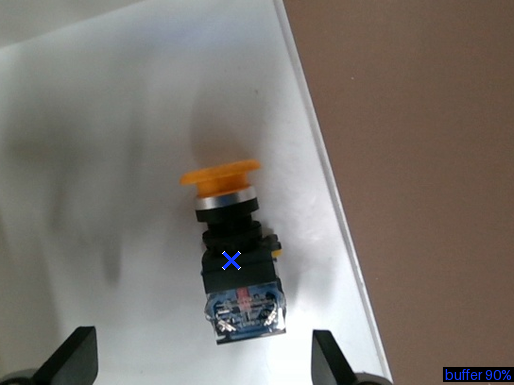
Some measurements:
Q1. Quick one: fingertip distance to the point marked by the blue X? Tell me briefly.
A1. About 1.4 inches from the point marked by the blue X.

